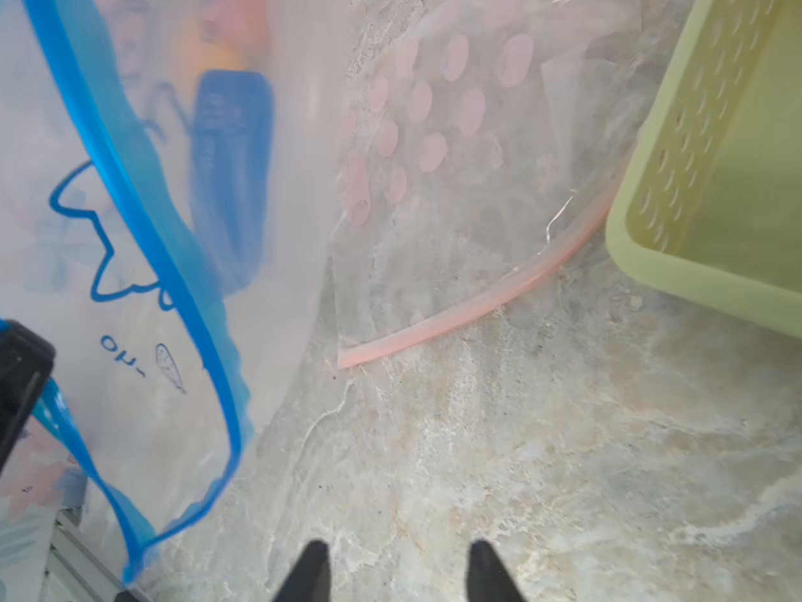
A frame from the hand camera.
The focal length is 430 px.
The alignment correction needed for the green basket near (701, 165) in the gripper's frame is 134 mm right and 58 mm up.
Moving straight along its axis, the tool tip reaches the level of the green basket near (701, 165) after 143 mm.
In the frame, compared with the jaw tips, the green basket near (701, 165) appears higher.
